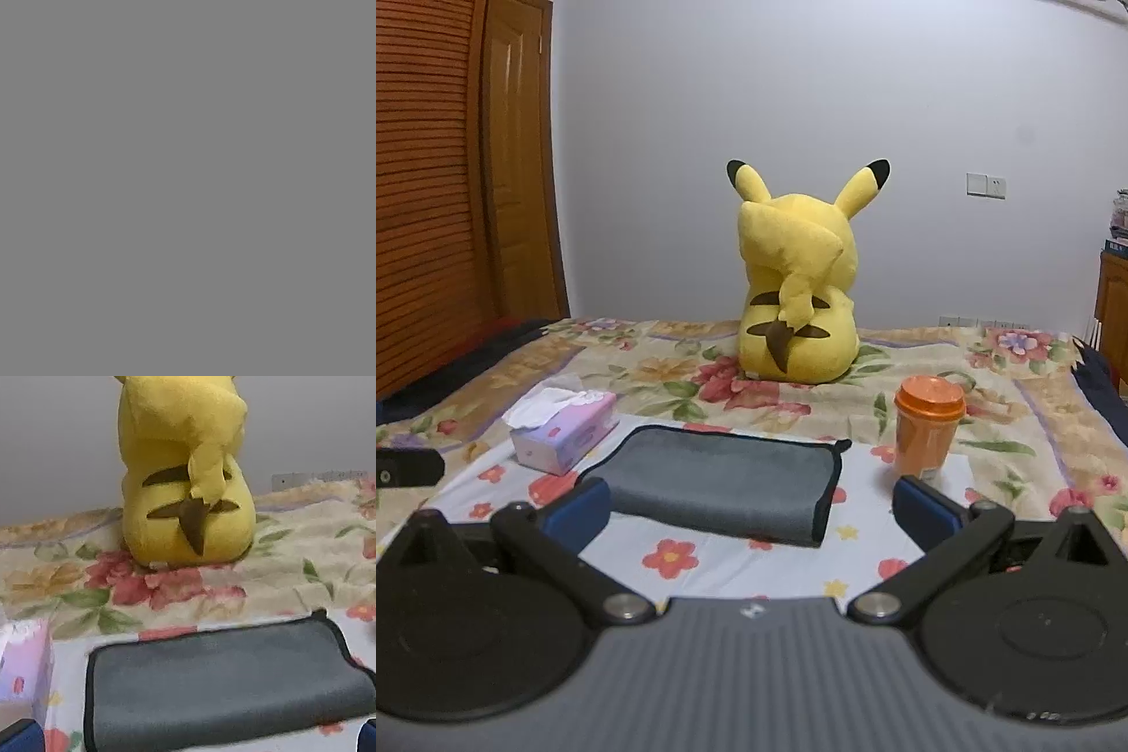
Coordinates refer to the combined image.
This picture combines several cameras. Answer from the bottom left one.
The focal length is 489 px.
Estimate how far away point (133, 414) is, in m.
0.732
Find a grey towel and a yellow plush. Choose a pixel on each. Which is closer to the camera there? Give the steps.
Grey towel: at (226, 681), depth ≈ 52.4 cm
Yellow plush: at (188, 452), depth ≈ 76.4 cm
Compare the depths: 52.4 < 76.4
Closer: grey towel
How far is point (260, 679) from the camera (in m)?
0.521
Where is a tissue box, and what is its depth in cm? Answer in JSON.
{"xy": [1, 674], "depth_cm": 45.9}
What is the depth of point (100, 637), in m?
0.632
